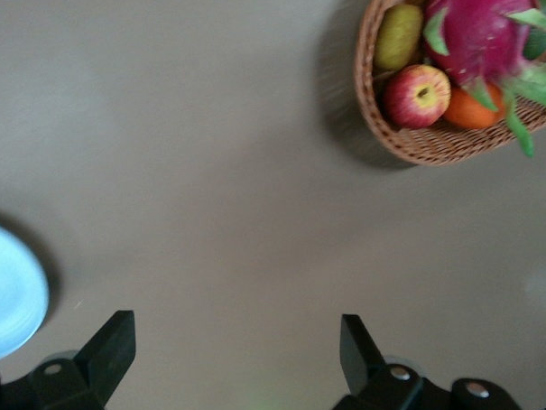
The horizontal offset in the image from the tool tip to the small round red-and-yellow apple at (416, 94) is 18.3 centimeters to the right.
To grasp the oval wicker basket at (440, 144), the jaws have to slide right.
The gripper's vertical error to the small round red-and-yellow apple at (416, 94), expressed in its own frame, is 16.1 centimeters up.
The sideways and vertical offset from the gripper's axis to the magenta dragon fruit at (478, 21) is 22.5 centimeters to the right and 22.3 centimeters up.
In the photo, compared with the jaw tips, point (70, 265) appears higher.
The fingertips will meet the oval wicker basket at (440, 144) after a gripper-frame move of 23.9 centimeters to the right, 11.1 centimeters up and 28.7 centimeters forward.
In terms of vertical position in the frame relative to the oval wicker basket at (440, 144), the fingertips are further down.
